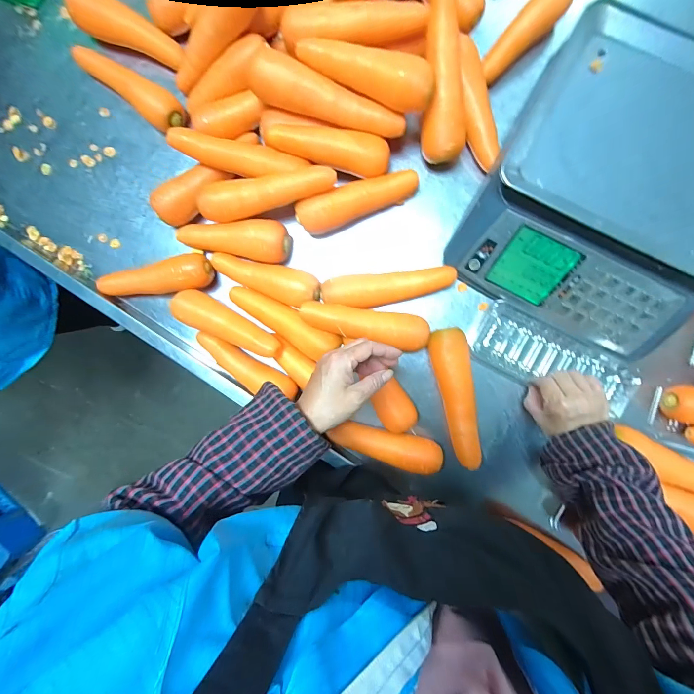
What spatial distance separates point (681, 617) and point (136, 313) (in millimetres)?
747

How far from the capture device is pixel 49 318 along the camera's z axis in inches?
31.02

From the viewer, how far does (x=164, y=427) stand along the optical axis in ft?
5.41

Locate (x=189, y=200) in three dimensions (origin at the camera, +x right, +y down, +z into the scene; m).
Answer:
(-0.242, -0.225, 0.509)

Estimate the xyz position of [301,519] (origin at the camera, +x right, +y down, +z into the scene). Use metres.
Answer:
(-0.036, 0.137, 0.263)

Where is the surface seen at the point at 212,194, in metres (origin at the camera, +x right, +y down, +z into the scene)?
(-0.191, -0.216, 0.471)

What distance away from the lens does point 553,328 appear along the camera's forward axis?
49.8 centimetres

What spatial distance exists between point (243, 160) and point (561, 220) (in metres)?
0.44

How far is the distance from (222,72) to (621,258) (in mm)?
602

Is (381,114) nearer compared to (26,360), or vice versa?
(381,114)

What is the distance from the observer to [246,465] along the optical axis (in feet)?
1.04

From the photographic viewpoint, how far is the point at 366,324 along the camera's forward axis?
46.4 cm

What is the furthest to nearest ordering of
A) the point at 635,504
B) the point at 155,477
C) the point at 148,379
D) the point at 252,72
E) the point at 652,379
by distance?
the point at 148,379 → the point at 652,379 → the point at 252,72 → the point at 635,504 → the point at 155,477

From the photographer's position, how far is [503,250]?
0.47 meters

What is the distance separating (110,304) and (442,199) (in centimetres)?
56.5

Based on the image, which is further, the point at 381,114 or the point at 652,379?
the point at 652,379

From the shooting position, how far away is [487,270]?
0.48 m

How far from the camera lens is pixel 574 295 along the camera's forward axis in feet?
1.52

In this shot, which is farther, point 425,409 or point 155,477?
point 425,409

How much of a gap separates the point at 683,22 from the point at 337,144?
0.58 m

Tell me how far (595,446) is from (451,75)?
512 mm

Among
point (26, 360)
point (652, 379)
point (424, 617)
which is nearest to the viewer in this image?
point (424, 617)

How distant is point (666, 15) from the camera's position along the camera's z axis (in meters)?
0.52
